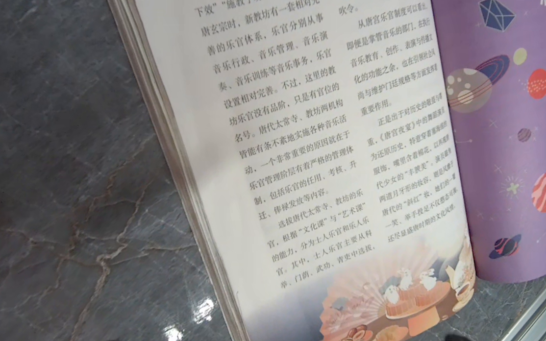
Input: Which is at less depth: the surface at 347,190 or the surface at 251,19? Answer in JSON.
Output: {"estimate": "surface at 251,19"}
Input: Which is at less depth: the surface at 221,63 or the surface at 488,131? Answer in JSON.
Output: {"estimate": "surface at 221,63"}
Input: Which is at less depth: the surface at 458,137 or the surface at 271,168? Answer in JSON.
Output: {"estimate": "surface at 271,168"}
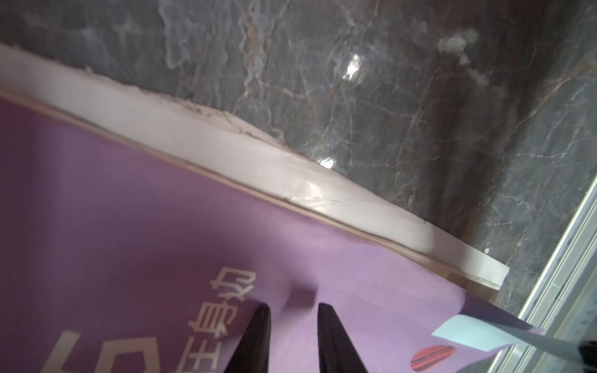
Input: Which is at less depth: the surface at 116,101 or the surface at 356,182? Answer in JSON.
Output: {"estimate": "surface at 116,101"}
Input: Which is at less depth: the surface at 355,117 or the surface at 478,197? Answer in JSON.
Output: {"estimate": "surface at 355,117"}
Input: Which is at less depth: the surface at 521,16 or the surface at 184,180? Answer in JSON.
Output: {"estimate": "surface at 184,180"}
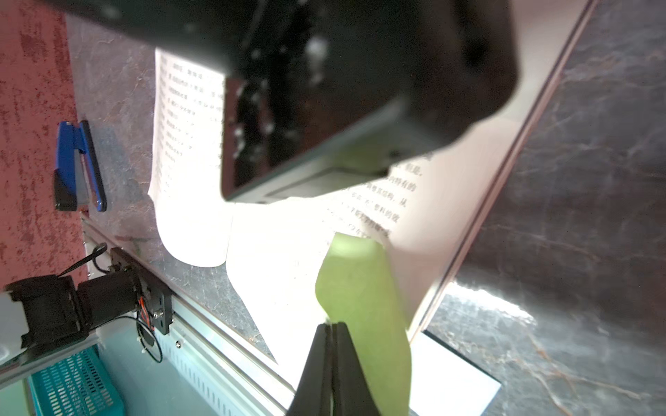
Input: Which is at less depth: the surface at 66,237 or the surface at 146,75? Answer in JSON.
Output: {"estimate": "surface at 146,75"}
Input: Which is at less depth: the surface at 181,111 or the surface at 127,105? Answer in JSON.
Output: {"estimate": "surface at 181,111"}
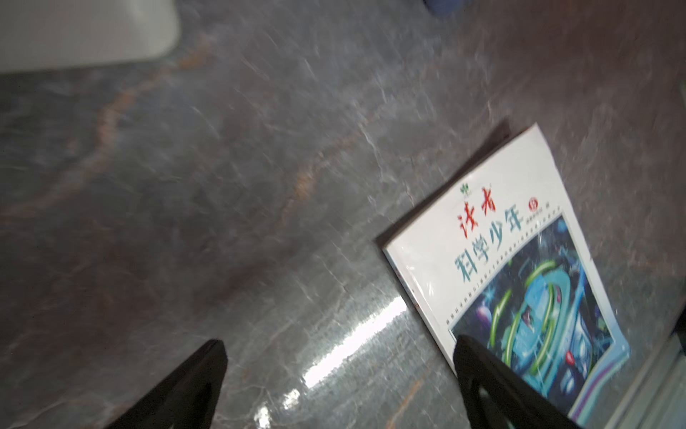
Input: Which is at less depth: the surface at 618,256 or the surface at 262,274? Answer in JSON.
Output: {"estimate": "surface at 262,274"}
Input: Which is at less depth: the surface at 392,48 or the surface at 94,388? Answer in JSON.
Output: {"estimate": "surface at 94,388"}
